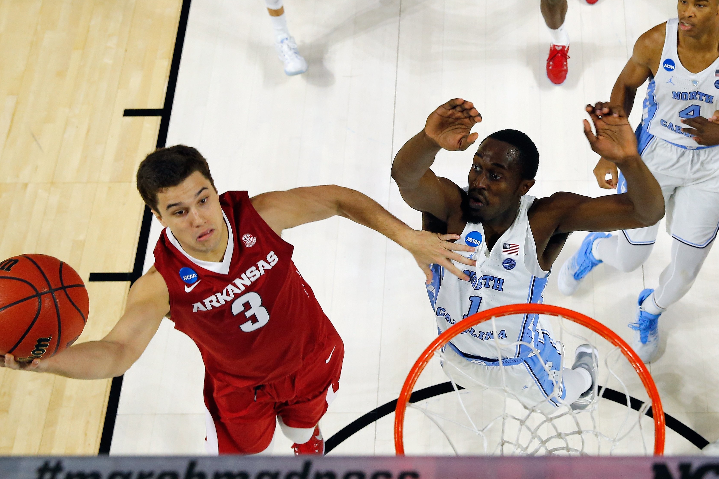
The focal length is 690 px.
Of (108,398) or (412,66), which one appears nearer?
(108,398)

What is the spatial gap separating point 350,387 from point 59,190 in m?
2.62

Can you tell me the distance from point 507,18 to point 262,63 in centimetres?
199

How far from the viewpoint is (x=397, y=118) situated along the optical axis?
200 inches

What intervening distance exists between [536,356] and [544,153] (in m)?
2.04

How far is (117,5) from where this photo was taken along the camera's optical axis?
592 cm

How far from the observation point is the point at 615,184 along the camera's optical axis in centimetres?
363

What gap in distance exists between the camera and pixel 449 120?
2.57 metres

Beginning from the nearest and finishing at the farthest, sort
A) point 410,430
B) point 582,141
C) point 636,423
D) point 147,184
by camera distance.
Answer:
point 147,184
point 636,423
point 410,430
point 582,141

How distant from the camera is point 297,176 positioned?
492 cm

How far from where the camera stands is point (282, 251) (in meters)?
2.95

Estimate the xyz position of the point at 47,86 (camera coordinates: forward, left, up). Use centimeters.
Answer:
(555, 247, 122)

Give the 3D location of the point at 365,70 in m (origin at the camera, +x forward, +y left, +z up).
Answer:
(5.36, -0.05, 1.32)

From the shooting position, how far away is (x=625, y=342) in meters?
3.08

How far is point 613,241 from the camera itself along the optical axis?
389 cm

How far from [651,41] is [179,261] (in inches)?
102

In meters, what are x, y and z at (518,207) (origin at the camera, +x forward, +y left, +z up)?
(2.92, -0.68, 0.14)

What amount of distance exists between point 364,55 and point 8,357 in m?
3.76

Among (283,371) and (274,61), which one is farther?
(274,61)

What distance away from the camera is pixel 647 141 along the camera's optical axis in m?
3.69

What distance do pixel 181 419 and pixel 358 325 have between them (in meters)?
1.18

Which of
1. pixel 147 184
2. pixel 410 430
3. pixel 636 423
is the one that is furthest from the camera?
pixel 410 430

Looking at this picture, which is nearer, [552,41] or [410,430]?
[410,430]
